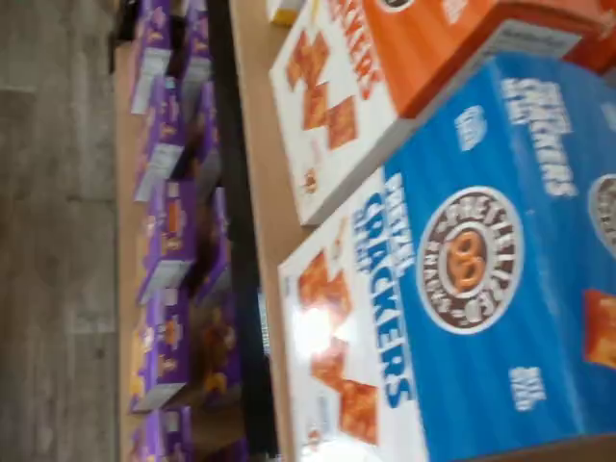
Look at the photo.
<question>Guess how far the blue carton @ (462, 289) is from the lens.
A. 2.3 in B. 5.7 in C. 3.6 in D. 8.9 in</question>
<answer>D</answer>
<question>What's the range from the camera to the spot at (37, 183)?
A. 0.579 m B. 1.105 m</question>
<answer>B</answer>
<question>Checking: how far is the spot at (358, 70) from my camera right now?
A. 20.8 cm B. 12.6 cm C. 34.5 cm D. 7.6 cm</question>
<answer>C</answer>
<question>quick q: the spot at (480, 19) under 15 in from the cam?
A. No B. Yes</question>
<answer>B</answer>
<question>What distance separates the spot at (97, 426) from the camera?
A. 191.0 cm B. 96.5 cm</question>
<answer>B</answer>
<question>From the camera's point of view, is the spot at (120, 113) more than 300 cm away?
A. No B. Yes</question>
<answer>A</answer>
